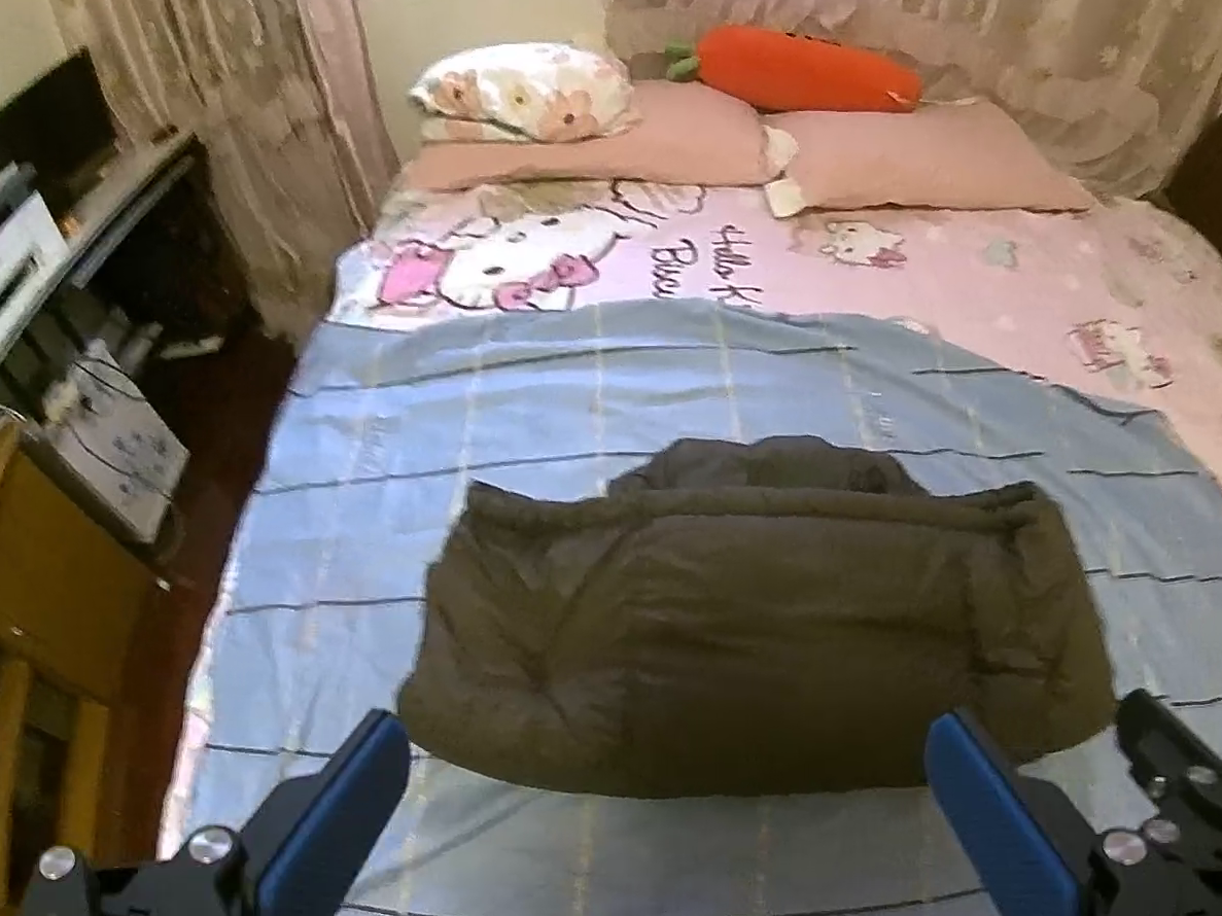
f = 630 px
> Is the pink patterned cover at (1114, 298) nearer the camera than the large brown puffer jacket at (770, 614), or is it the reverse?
Of the pink patterned cover at (1114, 298) and the large brown puffer jacket at (770, 614), the shallower in depth is the large brown puffer jacket.
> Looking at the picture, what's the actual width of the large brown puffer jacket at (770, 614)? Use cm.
The span of the large brown puffer jacket at (770, 614) from edge to edge is 29 centimetres.
